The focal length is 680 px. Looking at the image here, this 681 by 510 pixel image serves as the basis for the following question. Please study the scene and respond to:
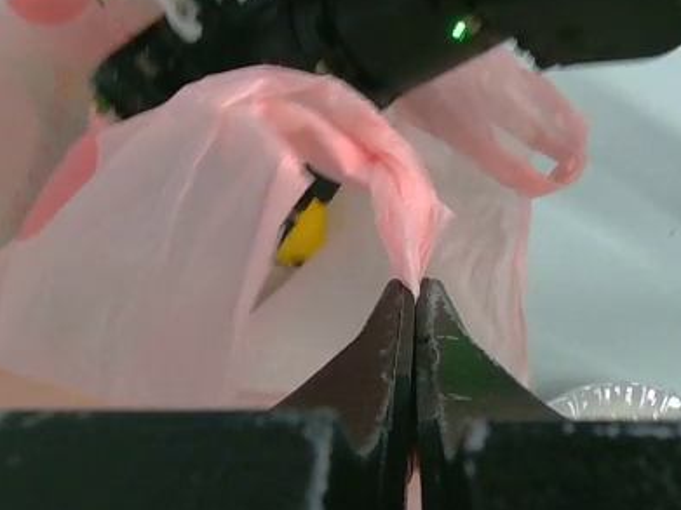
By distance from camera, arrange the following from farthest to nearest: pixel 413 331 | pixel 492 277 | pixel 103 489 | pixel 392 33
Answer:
pixel 492 277 → pixel 392 33 → pixel 413 331 → pixel 103 489

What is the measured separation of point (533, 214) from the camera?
0.462m

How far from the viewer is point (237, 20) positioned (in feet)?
0.799

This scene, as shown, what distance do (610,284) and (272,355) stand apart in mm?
234

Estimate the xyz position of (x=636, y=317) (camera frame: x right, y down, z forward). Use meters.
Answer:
(0.203, 0.043, 0.449)

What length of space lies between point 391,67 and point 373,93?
17 mm

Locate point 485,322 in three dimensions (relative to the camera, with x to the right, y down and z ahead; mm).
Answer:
(91, 42, 424)

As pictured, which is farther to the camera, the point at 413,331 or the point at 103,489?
the point at 413,331

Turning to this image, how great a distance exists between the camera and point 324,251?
0.419 metres

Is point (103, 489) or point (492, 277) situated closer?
point (103, 489)

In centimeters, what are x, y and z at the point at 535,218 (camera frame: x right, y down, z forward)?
(13.6, -2.6, 46.1)

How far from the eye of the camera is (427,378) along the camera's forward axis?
0.093 metres

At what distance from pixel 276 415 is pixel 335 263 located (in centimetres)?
38.2

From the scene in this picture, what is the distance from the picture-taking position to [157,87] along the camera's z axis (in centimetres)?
25.8

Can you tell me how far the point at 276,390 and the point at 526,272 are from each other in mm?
179

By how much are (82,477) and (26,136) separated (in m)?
0.395

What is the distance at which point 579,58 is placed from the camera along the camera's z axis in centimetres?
19.2

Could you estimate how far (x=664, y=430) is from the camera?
3.3cm

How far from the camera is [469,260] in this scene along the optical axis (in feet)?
1.384

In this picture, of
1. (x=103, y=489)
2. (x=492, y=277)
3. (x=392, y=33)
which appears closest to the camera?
(x=103, y=489)

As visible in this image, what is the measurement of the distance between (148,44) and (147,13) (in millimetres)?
135

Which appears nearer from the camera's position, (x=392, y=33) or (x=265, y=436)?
(x=265, y=436)

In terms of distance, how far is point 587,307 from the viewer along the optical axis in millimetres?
446
